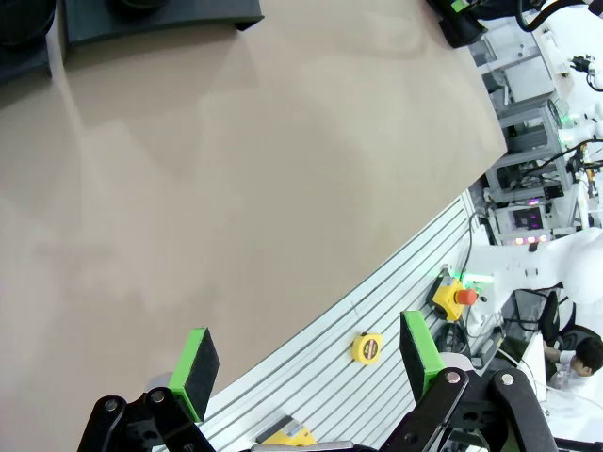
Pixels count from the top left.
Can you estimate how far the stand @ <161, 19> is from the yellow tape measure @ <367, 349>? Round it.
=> The distance is about 24 inches.
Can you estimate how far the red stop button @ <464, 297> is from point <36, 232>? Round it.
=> The distance is about 30 inches.
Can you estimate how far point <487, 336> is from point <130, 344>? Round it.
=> The distance is about 38 inches.
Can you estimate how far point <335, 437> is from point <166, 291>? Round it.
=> The distance is about 19 inches.
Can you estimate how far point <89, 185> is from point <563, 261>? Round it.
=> The distance is about 34 inches.
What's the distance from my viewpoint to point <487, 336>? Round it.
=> 36 inches, roughly.
